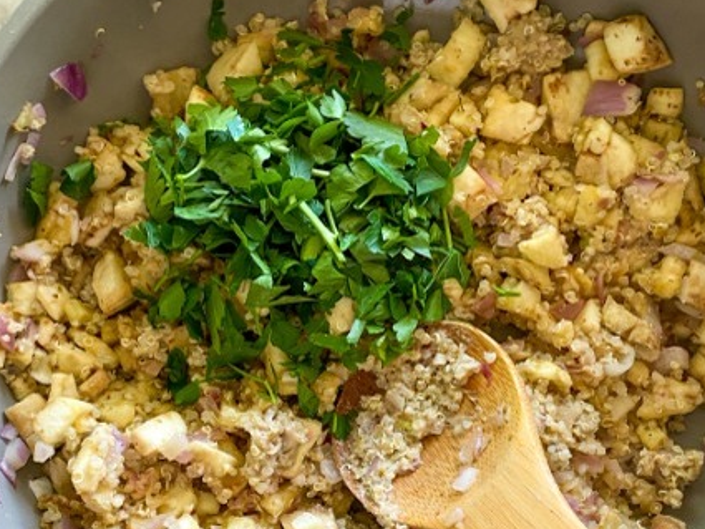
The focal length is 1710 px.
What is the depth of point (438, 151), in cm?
50.8
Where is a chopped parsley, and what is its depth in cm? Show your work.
Position in the image: (299, 231)
Edge pixels: (133, 228), (471, 241)
Apparent size = √((471 - 133)² + (241 - 228)²) = 338 px
Real size ≈ 9.8 cm
Distance from the camera = focal length · real size / apparent size = 1710 · 9.8 / 338 = 49.6 cm
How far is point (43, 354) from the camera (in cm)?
50.8
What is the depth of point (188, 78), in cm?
52.5
